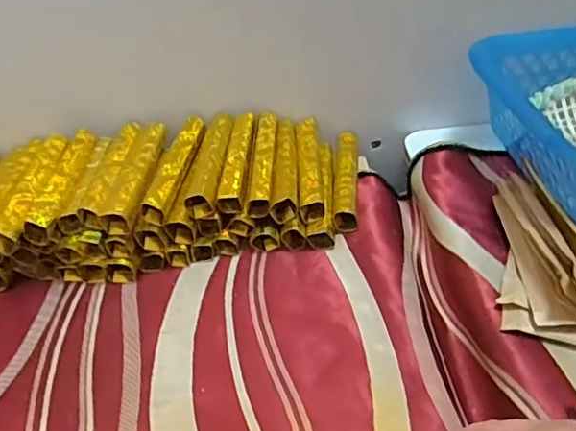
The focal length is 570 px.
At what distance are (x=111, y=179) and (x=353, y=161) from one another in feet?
0.676

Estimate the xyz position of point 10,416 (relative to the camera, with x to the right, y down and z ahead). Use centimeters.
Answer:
(-17.2, 12.4, 35.2)

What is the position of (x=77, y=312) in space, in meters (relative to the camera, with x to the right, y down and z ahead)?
(-0.156, 0.072, 0.423)

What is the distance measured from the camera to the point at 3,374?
383 millimetres

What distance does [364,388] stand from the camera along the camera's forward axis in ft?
1.113

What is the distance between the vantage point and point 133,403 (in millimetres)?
349

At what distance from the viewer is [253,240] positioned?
17.72 inches

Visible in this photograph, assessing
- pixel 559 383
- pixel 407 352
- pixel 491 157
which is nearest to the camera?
pixel 559 383

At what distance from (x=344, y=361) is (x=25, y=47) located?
17.36 inches

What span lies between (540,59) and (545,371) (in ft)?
1.002

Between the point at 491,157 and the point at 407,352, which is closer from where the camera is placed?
the point at 407,352

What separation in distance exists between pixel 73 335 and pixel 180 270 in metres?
0.091

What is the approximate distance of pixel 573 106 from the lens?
1.680 ft

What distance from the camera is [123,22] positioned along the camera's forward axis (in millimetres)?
610

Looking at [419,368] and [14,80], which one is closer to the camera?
[419,368]

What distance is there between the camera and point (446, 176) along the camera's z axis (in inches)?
19.32

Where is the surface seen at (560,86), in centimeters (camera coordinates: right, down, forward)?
(24.3, -11.5, 51.3)

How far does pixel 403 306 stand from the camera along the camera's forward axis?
0.391 meters

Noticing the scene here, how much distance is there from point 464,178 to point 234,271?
0.210 meters

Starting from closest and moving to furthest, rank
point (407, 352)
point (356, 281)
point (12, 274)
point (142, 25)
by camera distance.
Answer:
point (407, 352) < point (356, 281) < point (12, 274) < point (142, 25)

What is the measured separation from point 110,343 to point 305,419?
0.494 feet

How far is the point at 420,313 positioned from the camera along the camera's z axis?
38.6cm

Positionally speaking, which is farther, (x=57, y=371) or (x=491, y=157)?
(x=491, y=157)
